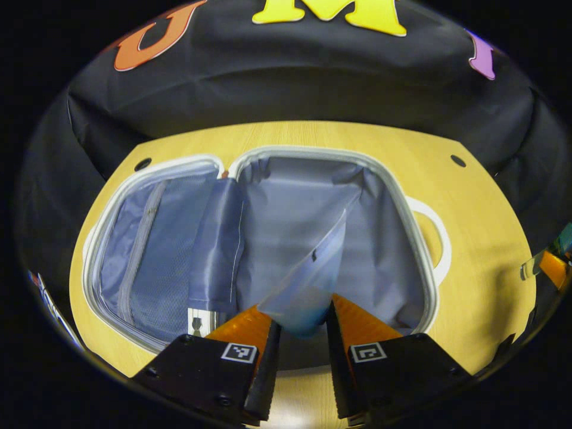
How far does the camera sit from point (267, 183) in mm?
263

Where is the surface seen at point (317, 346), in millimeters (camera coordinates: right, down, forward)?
(25, 142, 136)

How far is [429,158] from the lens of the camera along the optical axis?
33.9cm

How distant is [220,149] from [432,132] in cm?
60.5

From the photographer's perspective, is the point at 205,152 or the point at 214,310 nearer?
the point at 214,310

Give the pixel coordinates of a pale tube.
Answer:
[309,280]

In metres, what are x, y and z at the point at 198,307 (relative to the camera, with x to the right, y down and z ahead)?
(-0.071, 0.080, 0.119)

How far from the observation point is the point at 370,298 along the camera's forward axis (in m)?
0.165

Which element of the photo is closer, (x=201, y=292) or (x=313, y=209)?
(x=201, y=292)

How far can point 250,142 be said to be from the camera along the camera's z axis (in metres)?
0.373

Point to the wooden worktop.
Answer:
(482, 238)

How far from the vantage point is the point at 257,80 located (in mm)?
313

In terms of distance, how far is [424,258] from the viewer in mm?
136

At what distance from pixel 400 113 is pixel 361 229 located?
416 millimetres

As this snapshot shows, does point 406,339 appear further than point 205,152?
No

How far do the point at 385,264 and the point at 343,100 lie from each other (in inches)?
16.18

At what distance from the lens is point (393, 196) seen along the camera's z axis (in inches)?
7.63

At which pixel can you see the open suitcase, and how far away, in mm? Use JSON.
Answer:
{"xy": [261, 238], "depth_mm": 217}

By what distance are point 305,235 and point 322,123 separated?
1.150 ft

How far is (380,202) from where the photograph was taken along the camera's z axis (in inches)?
8.47
